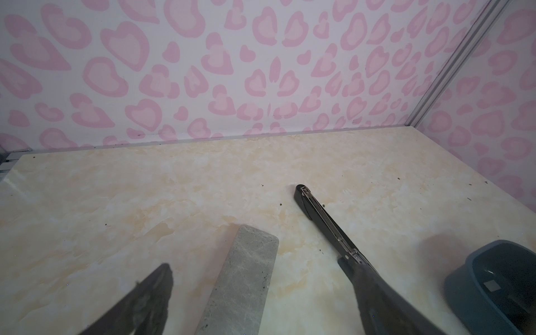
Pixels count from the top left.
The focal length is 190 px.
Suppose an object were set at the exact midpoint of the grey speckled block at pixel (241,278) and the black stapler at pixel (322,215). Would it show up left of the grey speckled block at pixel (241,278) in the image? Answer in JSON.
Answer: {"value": "no"}
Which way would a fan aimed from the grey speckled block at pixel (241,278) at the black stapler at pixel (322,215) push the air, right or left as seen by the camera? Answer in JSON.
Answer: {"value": "right"}
